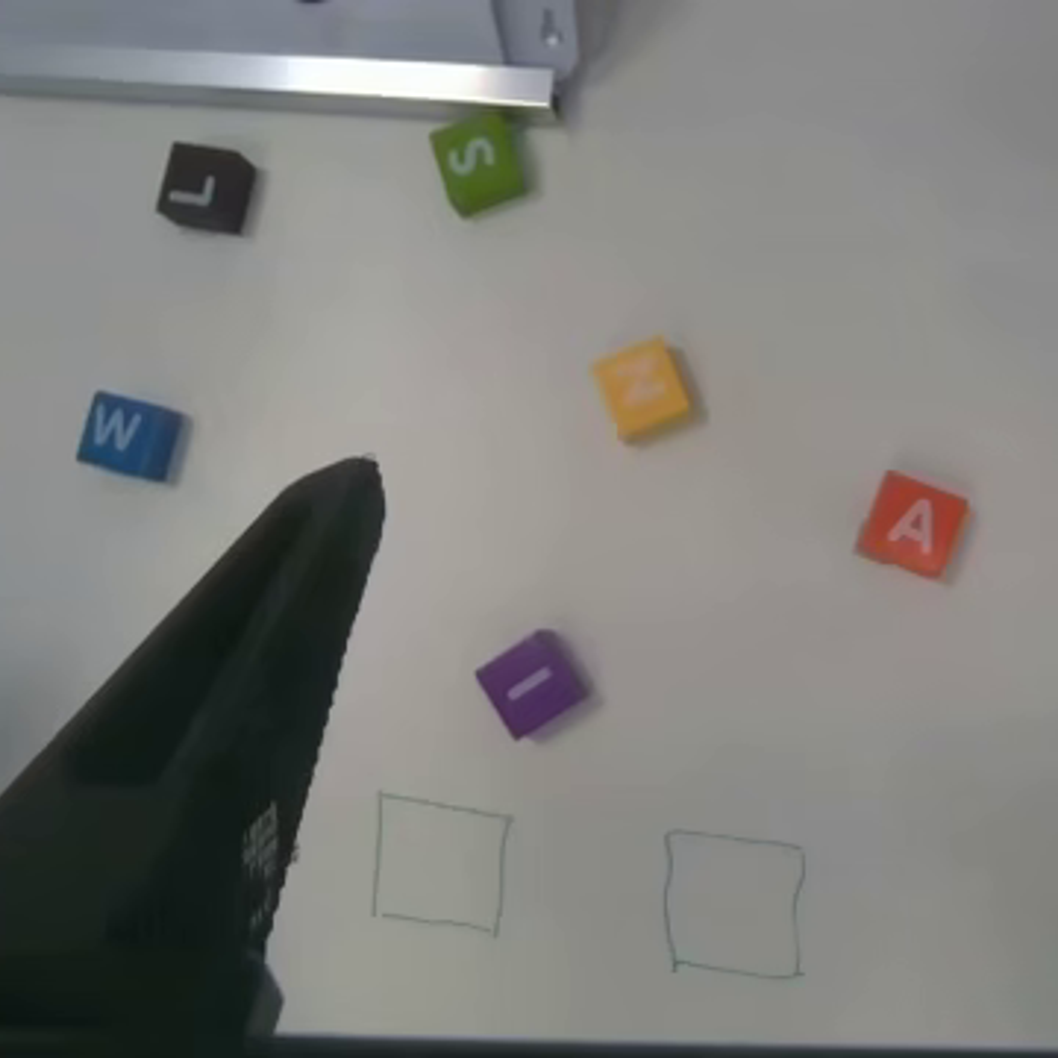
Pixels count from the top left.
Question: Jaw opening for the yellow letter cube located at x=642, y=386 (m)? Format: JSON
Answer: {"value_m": 0.028}

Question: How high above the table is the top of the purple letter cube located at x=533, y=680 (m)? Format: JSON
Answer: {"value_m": 0.016}

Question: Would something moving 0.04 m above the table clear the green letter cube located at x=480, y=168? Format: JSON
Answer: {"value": true}

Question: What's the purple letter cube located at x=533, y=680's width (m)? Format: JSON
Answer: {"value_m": 0.031}

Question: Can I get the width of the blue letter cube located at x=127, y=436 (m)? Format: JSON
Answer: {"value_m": 0.034}

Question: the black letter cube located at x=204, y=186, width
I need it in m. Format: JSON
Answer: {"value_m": 0.033}

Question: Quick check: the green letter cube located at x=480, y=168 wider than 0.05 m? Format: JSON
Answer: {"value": false}

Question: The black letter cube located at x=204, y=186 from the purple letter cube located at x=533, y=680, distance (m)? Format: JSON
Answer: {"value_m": 0.236}

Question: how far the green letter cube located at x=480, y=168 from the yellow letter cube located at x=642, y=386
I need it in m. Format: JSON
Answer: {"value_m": 0.107}

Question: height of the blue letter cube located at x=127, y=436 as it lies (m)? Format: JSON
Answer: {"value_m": 0.016}

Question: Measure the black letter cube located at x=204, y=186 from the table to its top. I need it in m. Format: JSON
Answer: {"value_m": 0.017}

